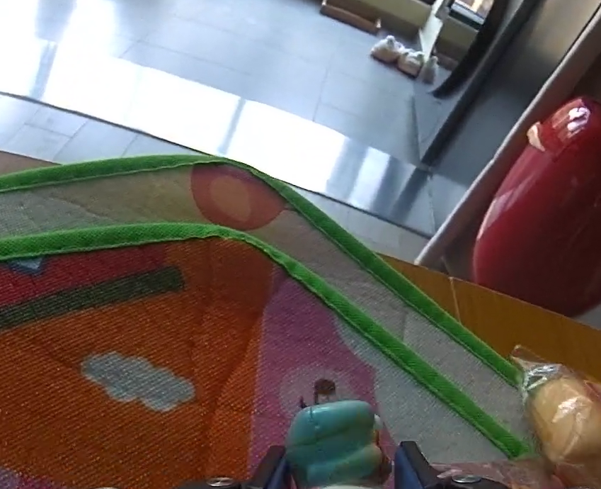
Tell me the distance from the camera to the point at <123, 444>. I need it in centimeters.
15.5 centimeters.
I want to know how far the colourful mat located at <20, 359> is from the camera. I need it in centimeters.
15.9 centimeters.
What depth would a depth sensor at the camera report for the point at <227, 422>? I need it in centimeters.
17.5 centimeters.
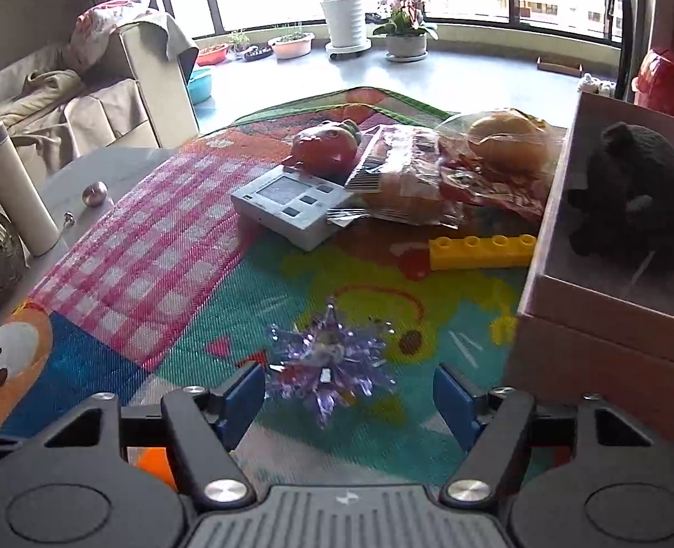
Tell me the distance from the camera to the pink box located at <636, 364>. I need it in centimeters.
11.4 centimeters.
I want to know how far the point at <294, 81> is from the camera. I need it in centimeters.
230.0 centimeters.
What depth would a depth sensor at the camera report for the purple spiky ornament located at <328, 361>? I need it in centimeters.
18.7 centimeters.
